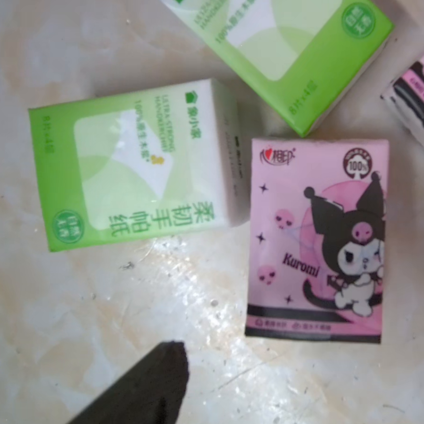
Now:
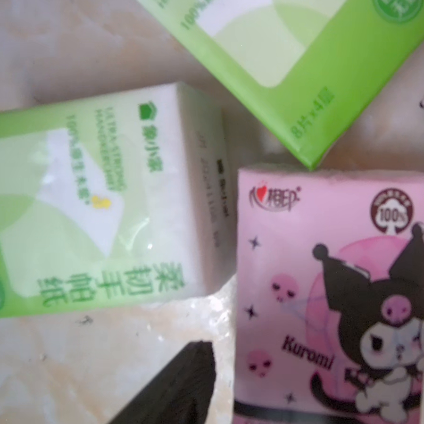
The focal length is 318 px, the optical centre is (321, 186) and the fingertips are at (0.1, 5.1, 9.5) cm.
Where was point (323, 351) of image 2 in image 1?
[312, 263]
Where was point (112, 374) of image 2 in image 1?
[149, 308]
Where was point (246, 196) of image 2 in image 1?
[257, 156]
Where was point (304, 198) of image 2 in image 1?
[298, 156]
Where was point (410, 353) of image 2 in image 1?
[372, 264]
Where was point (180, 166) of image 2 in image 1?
[213, 134]
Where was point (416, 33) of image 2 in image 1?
[370, 45]
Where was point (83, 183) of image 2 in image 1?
[145, 147]
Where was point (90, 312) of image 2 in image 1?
[133, 258]
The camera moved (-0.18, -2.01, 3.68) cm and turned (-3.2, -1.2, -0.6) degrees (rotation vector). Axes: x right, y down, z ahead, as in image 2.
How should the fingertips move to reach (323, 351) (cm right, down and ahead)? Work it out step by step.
Same point in image 1: (312, 263)
Lens distortion: small
With the camera's turn undone = (312, 263) rotated by (3.2, 1.2, 0.6) degrees = (318, 244)
Parallax in y = 244 - 351 = -107 px
Pixels from centre = 244 - 186 = 58 px
Depth = (focal length × move down - pixels from centre × move ahead) / parallax = (318 × (-2.01) - 58 × 3.68) / (-107) = (-639.18 - 213.44) / (-107) = -852.62 / (-107) = 8.0 cm
Right of the camera ≈ 0.0 cm
Down from the camera ≈ 3.9 cm
Offset = (right, down, depth) - fingertips = (0.0, 3.9, 8.0) - (0.1, 5.1, 9.5) = (-0.1, -1.2, -1.5) cm
Between the fingers? maybe
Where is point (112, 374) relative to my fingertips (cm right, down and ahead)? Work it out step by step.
Same point in image 1: (149, 308)
Lens distortion: small
With the camera's turn undone = (149, 308) rotated by (3.2, 1.2, 0.6) degrees = (160, 285)
Parallax in y = 285 - 374 = -89 px
Pixels from centre = 285 - 186 = 99 px
Depth = (focal length × move down - pixels from centre × move ahead) / parallax = (318 × (-2.01) - 99 × 3.68) / (-89) = (-639.18 - 364.32) / (-89) = -1003.5 / (-89) = 11.3 cm
Right of the camera ≈ -7.5 cm
Down from the camera ≈ 6.3 cm
Offset = (right, down, depth) - fingertips = (-7.5, 6.3, 11.3) - (0.1, 5.1, 9.5) = (-7.6, 1.2, 1.8) cm
Between the fingers? no
